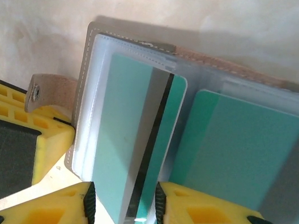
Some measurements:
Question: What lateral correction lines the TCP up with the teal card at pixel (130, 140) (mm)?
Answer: Right by 2 mm

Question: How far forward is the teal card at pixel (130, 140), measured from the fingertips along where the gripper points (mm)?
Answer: 24 mm

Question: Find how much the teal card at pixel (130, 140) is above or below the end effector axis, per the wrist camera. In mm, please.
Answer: Up by 10 mm

